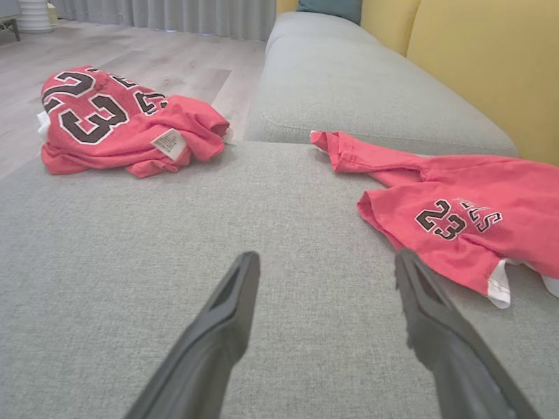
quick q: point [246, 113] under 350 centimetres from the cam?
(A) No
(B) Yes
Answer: B
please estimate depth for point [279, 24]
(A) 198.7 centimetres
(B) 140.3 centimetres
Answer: A
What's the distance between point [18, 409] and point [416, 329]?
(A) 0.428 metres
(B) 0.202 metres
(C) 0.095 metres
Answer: B
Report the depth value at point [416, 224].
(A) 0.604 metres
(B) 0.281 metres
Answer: B
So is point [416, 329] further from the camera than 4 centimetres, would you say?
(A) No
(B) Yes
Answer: B
